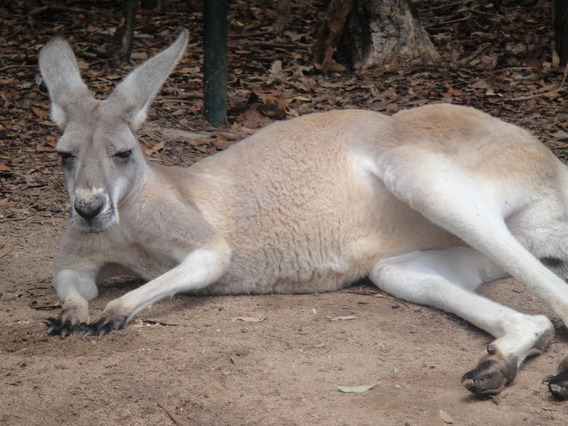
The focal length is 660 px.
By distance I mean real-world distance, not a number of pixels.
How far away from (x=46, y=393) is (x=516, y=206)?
8.46 ft

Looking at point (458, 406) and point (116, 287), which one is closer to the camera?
point (458, 406)

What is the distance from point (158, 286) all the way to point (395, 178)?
4.66ft

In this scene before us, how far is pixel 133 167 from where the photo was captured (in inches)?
140

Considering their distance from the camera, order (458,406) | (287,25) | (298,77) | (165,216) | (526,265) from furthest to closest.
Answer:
(287,25), (298,77), (165,216), (526,265), (458,406)

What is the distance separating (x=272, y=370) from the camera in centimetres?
288

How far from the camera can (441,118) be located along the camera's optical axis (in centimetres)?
400

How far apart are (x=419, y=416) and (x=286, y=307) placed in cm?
133

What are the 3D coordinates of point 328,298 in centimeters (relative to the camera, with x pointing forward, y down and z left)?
(386, 50, -26)

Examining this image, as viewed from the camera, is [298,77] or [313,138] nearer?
[313,138]

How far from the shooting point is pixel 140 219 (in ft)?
11.8

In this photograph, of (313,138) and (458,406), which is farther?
(313,138)

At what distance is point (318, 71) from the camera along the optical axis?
784 centimetres

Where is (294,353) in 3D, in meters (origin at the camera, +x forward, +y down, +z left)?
(3.07, 0.65, -0.05)

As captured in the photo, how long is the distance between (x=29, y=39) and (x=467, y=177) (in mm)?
7692

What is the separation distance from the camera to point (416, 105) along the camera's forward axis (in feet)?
22.4

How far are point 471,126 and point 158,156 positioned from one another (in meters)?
3.06

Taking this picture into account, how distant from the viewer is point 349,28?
7785 mm

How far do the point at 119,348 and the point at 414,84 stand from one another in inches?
206

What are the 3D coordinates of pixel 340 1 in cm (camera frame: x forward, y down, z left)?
(754, -241, -64)

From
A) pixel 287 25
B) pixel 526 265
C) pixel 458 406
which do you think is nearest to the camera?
pixel 458 406

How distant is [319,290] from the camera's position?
396 cm

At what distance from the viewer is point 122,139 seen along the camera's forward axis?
3475 millimetres
